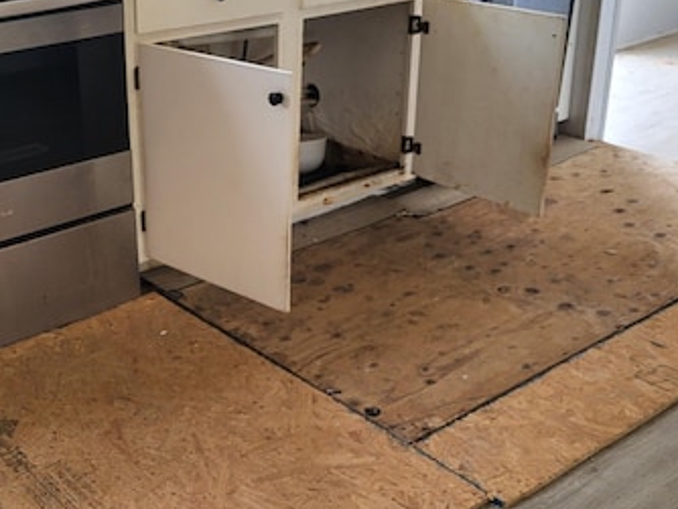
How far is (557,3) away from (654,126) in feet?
2.79

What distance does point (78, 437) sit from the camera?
2.06 m

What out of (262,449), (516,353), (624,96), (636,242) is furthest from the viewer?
(624,96)

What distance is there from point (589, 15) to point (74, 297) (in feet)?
7.34

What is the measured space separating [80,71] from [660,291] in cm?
164

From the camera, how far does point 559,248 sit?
9.87 ft

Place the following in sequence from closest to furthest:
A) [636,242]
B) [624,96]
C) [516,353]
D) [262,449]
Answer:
[262,449] < [516,353] < [636,242] < [624,96]

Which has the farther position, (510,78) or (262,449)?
(510,78)

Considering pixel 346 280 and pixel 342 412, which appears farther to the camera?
pixel 346 280

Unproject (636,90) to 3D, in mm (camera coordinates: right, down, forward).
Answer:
(1325, -744, 4546)

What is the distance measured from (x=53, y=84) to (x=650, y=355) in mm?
1558

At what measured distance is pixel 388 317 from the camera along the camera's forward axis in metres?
2.60

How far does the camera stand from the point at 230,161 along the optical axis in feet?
7.68

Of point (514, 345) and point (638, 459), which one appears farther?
point (514, 345)

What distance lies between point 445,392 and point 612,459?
1.24 ft

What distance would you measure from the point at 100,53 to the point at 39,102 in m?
0.19

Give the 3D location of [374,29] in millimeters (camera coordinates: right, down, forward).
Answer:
(112, -723, 3137)

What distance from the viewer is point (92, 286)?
250 centimetres

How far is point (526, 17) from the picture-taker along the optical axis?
8.93 feet

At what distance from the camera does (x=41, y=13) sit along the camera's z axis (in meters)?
2.13

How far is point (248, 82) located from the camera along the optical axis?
222cm

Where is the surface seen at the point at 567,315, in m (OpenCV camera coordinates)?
(0.58, 0.15, 2.63)

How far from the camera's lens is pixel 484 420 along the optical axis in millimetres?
2184
